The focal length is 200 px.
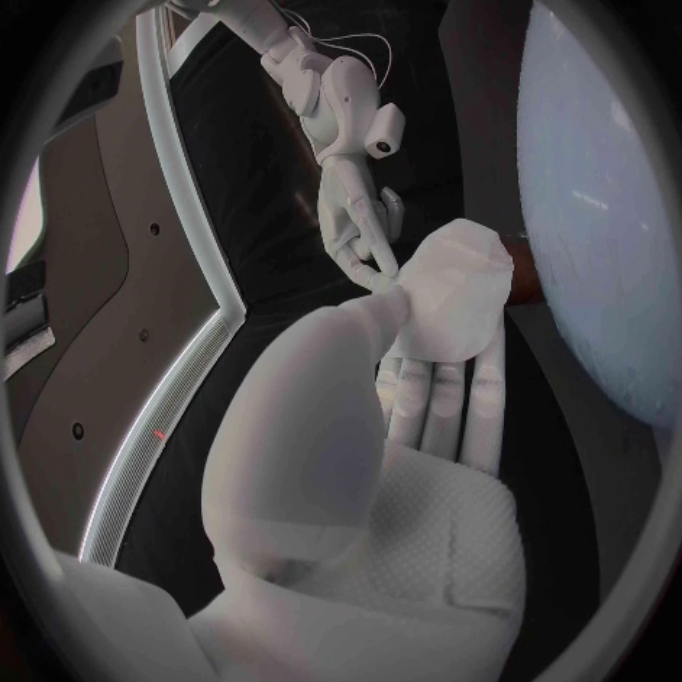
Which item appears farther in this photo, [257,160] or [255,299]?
[255,299]

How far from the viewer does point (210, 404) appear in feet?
3.29

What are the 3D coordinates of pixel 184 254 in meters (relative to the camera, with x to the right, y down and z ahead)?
(-1.090, -0.486, 1.060)

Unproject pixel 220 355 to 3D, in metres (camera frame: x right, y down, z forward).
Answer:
(-0.893, 0.084, 1.295)

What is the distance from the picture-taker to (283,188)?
101.7 centimetres

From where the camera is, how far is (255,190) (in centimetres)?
104.4

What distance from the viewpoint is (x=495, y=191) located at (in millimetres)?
307

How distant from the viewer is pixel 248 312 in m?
1.56

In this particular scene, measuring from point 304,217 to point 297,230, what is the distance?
9.2cm

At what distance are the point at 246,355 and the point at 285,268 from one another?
1.817 feet

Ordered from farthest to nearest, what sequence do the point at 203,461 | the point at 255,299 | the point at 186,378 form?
the point at 255,299
the point at 186,378
the point at 203,461

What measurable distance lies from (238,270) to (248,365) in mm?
719

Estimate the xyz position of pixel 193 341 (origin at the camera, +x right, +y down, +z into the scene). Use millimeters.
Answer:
(-1027, -3, 1136)

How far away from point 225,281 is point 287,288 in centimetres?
52.6

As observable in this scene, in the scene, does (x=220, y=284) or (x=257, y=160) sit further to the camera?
(x=220, y=284)

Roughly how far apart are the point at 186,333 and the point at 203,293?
273 millimetres

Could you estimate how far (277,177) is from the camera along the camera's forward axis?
38.54 inches

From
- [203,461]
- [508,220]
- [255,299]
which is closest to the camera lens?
[508,220]

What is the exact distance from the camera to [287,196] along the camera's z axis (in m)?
1.04

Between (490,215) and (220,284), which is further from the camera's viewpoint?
(220,284)

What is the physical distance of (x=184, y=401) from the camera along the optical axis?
1030mm

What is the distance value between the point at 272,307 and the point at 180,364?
756 millimetres

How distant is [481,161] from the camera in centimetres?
33.3
